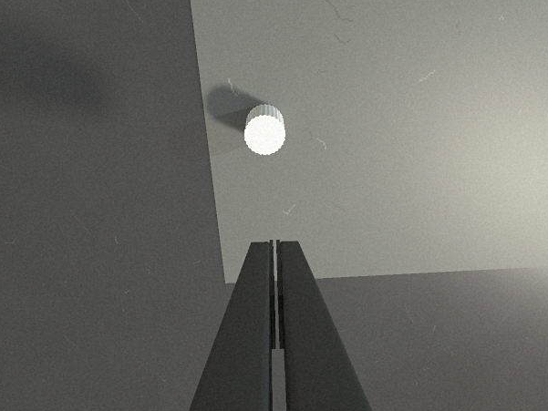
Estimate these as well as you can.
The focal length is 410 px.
As the crow flies, the cap seen at (264, 129) to pixel (222, 56) is 3.5 centimetres.
The cap seen at (264, 129) appears at a camera distance of 15.5 centimetres.
Pixel (31, 107) has a depth from the camera of 17.0 centimetres.
From the viewpoint of this photo, pixel (222, 56) is 16.2 centimetres away.
Looking through the camera, pixel (356, 310) is about 22.0 centimetres away.
The distance from pixel (180, 303) to pixel (338, 279) is 8.4 centimetres.
